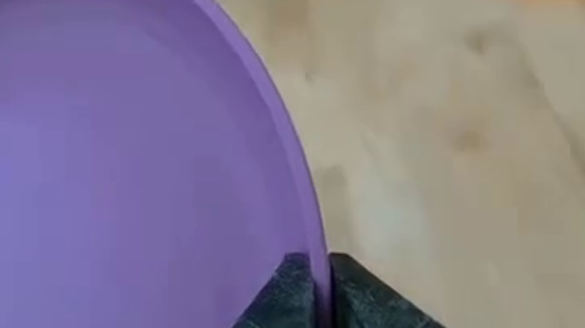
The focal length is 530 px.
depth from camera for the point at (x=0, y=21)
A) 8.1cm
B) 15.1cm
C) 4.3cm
B) 15.1cm
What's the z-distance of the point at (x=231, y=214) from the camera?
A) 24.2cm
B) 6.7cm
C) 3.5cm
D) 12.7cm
D) 12.7cm
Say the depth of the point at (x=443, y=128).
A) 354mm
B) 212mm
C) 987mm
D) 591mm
A) 354mm
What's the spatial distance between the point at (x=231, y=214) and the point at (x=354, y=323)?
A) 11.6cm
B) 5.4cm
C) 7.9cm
B) 5.4cm
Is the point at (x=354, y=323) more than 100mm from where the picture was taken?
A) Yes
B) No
B) No
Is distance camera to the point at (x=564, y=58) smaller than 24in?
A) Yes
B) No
A) Yes
